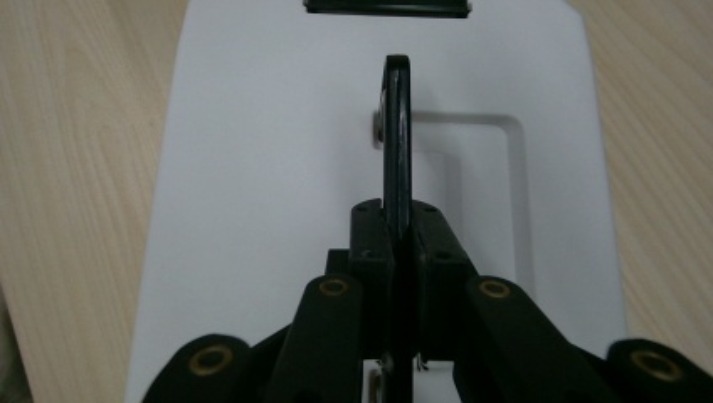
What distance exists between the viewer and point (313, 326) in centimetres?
6.1

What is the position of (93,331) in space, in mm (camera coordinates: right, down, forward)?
(-125, 62, 172)

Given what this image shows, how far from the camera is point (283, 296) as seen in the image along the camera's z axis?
0.475ft

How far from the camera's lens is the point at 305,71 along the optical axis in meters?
0.160

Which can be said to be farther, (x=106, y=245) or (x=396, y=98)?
(x=106, y=245)

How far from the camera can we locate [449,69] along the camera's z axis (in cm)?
15.9

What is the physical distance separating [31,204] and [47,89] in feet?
0.203

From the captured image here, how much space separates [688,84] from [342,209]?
0.188 m

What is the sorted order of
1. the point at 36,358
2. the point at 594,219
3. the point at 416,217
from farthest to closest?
1. the point at 36,358
2. the point at 594,219
3. the point at 416,217

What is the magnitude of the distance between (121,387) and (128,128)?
126 mm

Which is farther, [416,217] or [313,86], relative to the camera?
[313,86]

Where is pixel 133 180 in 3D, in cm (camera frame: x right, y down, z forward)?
(-11.2, -1.0, 18.4)

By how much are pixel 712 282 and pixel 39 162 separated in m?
0.333

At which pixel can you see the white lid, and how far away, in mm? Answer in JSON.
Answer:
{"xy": [254, 168], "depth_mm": 153}

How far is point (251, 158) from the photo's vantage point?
154 mm

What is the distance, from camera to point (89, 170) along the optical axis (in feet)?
0.608

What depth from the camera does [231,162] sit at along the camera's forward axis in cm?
15.4

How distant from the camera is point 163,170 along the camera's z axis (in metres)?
0.155
